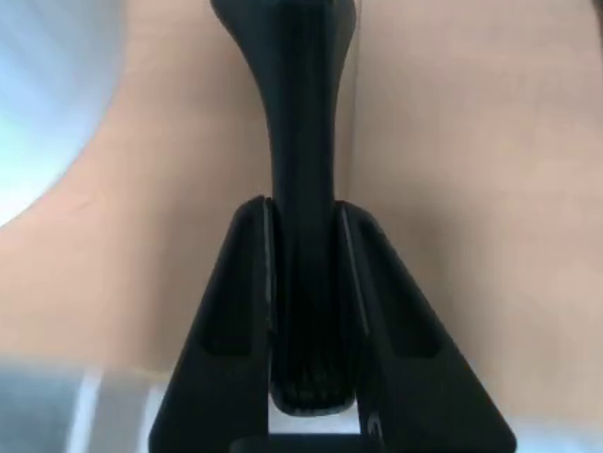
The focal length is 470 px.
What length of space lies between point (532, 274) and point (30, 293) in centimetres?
21.0

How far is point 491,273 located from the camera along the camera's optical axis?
0.193m

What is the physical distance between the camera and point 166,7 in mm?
239

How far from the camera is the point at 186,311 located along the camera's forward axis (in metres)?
0.187

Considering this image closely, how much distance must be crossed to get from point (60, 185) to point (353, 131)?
137mm

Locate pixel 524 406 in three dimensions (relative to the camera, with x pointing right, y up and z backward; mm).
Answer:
(85, -69, -182)

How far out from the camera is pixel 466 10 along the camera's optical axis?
0.240m

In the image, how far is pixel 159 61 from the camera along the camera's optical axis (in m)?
0.227

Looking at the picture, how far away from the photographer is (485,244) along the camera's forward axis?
0.197 m

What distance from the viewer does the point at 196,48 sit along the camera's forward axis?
0.231m

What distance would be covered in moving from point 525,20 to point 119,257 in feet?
0.739

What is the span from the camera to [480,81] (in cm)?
22.4

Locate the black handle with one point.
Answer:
(300, 58)

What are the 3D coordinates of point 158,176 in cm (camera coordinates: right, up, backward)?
(-6.6, 2.3, -20.8)
